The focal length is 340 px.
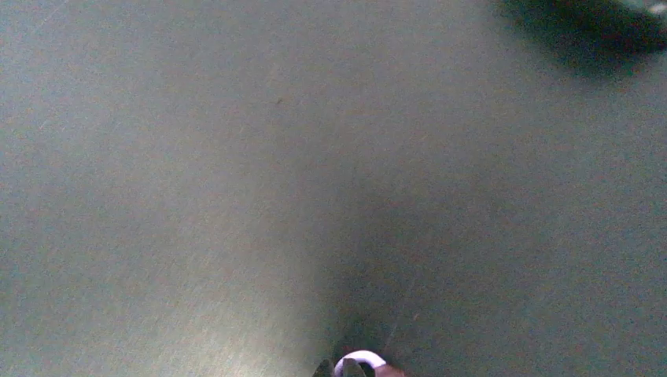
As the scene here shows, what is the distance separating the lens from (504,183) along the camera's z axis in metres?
0.112

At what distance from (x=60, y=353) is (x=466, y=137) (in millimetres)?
166

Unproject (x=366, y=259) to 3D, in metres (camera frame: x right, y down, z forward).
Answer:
(0.013, 0.023, 0.114)

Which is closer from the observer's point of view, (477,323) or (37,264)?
(477,323)

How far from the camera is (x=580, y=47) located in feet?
0.372

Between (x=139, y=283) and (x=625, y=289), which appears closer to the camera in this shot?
(x=625, y=289)

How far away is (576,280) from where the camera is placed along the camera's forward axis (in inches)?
4.13

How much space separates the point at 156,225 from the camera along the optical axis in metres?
0.126

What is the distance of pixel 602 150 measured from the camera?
4.28 inches

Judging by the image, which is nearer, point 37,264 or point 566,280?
point 566,280

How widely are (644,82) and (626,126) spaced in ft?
0.052

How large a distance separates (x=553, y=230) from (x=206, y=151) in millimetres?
122

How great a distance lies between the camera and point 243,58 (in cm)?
13.0

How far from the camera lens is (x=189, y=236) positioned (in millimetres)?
124

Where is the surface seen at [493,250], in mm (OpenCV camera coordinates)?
(53, 20, 109)

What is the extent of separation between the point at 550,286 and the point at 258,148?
0.352 feet

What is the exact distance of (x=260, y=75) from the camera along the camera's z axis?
128 millimetres

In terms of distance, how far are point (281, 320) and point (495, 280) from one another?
7.1 centimetres

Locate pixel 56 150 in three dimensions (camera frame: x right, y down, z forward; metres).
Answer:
(-0.111, -0.016, 0.137)

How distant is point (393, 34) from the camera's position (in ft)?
0.404

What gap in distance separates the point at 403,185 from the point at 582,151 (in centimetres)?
5.9
